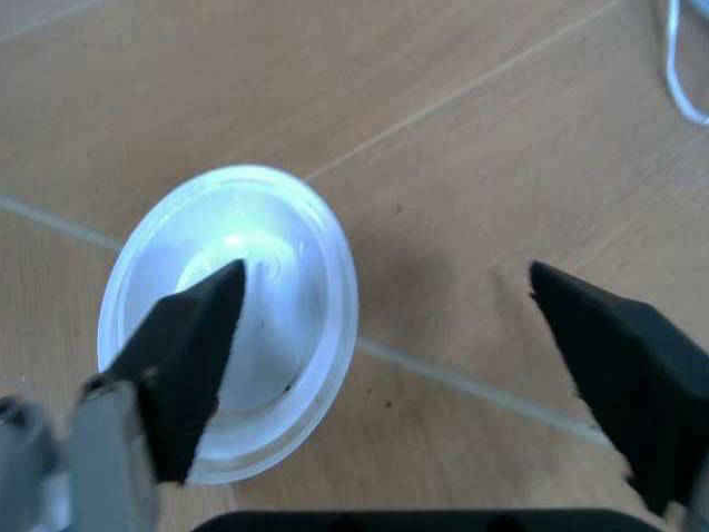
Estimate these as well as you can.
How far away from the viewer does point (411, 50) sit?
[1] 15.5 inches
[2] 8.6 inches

2

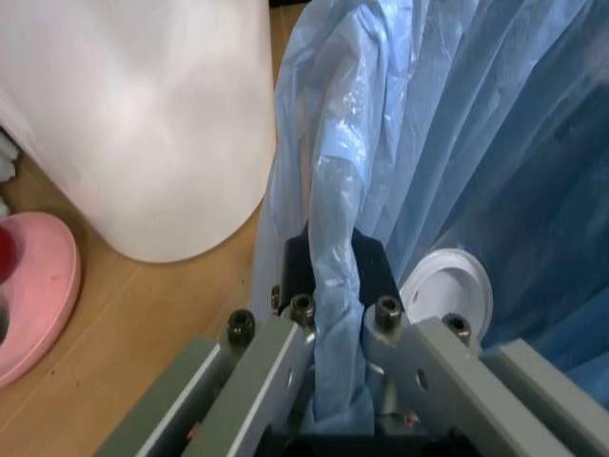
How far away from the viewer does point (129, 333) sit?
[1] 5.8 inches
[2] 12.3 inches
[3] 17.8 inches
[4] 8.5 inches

3

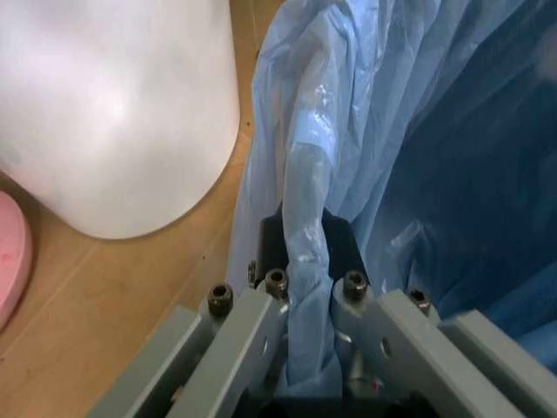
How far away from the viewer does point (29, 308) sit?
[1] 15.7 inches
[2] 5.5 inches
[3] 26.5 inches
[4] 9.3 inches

1

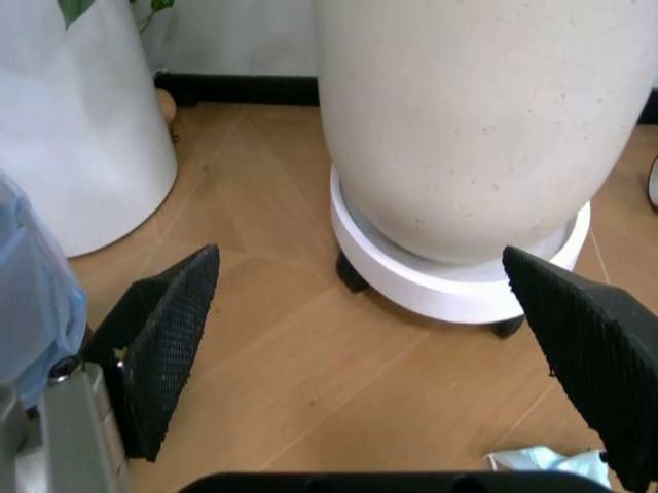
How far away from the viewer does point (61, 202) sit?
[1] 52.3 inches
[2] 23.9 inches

2

